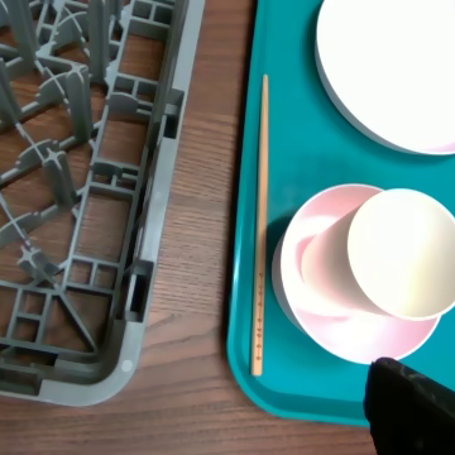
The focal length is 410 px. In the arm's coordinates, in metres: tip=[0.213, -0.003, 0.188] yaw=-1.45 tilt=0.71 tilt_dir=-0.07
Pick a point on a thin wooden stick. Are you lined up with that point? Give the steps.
Thin wooden stick: pixel (259, 292)
Going straight down, the gripper lands at: (134, 350)
Offset right in the image ~ 0.099 m
Offset up in the image ~ 0.036 m
Image right, in the arm's axes = (cos(yaw), sin(yaw)) = (cos(-1.45), sin(-1.45)) = (0.121, -0.993)
Image up, in the arm's axes = (-sin(yaw), cos(yaw)) = (0.993, 0.121)
Move = offset right * image right + offset up * image up = 0.099 * (0.121, -0.993) + 0.036 * (0.993, 0.121) = (0.048, -0.094) m
Target = tip + move = (0.213, -0.003) + (0.048, -0.094) = (0.261, -0.097) m
Distance to move = sqrt(0.048**2 + (-0.094)**2) = 0.106 m
Lined up (within 0.02 m)? 0.106 >= 0.02, so no
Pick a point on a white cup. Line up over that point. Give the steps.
White cup: pixel (386, 267)
Going straight down, the gripper lands at: (134, 350)
Offset right in the image ~ 0.141 m
Offset up in the image ~ 0.044 m
Image right, in the arm's axes = (cos(yaw), sin(yaw)) = (cos(-1.45), sin(-1.45)) = (0.121, -0.993)
Image up, in the arm's axes = (-sin(yaw), cos(yaw)) = (0.993, 0.121)
Move = offset right * image right + offset up * image up = 0.141 * (0.121, -0.993) + 0.044 * (0.993, 0.121) = (0.061, -0.135) m
Target = tip + move = (0.213, -0.003) + (0.061, -0.135) = (0.274, -0.138) m
Distance to move = sqrt(0.061**2 + (-0.135)**2) = 0.148 m
Lined up to begin with (within 0.02 m)? 0.148 >= 0.02, so no
